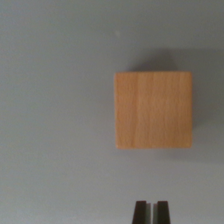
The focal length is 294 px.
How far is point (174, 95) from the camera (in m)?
0.166
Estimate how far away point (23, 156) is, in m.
0.209
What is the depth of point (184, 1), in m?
0.204
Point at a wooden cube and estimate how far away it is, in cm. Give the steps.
Location: (154, 111)
Opposite edges: (152, 71), (152, 148)
Size in pixels = 148 − 71 = 77 px
Real size ≈ 4.4 cm
Depth = focal length × real size / size in pixels = 294 × 4.4 / 77 = 16.8 cm
